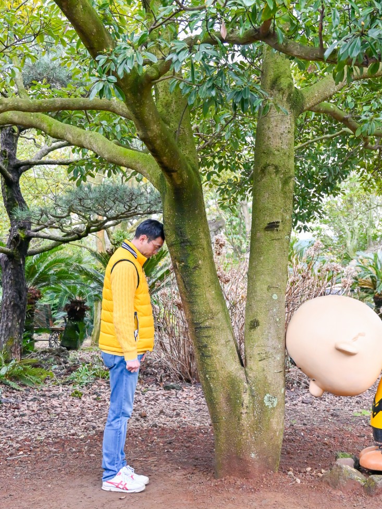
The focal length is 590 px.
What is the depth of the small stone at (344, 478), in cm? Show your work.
Edge pixels: (326, 472), (363, 486)
Actual size ≈ 24.5 cm
Size in pixels = √((363 − 326)² + (486 − 472)²) = 40 px
Depth = focal length × actual size ÷ size in pixels = 590 × 24.5 ÷ 40 = 361.4 cm
